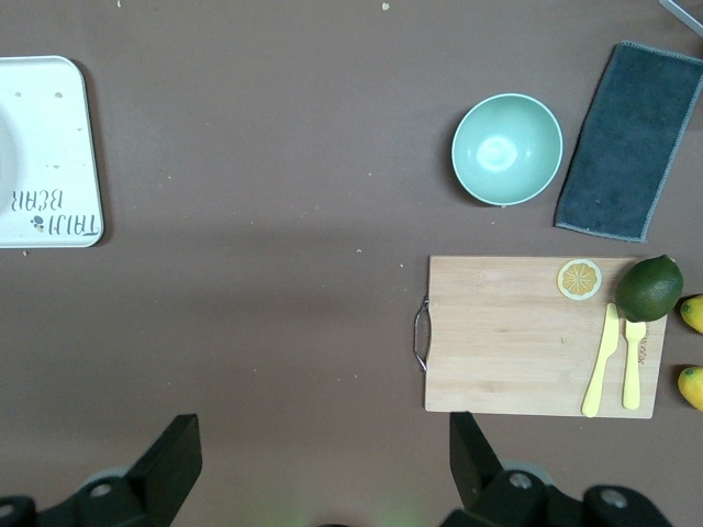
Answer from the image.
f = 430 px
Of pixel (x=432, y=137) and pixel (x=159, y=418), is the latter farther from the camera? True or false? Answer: true
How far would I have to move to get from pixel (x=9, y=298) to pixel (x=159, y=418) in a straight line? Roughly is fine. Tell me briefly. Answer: The direct distance between pixel (x=9, y=298) and pixel (x=159, y=418) works out to 0.30 m.
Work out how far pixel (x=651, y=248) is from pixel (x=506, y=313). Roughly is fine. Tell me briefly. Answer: Going straight from pixel (x=651, y=248) to pixel (x=506, y=313) covers 0.21 m.
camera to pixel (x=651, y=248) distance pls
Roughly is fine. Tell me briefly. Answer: Pixel (x=651, y=248) is at a depth of 0.58 m.
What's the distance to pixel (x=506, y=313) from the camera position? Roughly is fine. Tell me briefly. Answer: Along the camera's viewing axis, pixel (x=506, y=313) is 0.60 m out.
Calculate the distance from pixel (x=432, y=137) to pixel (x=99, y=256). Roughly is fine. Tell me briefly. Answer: Measured in 3D, the distance from pixel (x=432, y=137) to pixel (x=99, y=256) is 0.52 m.
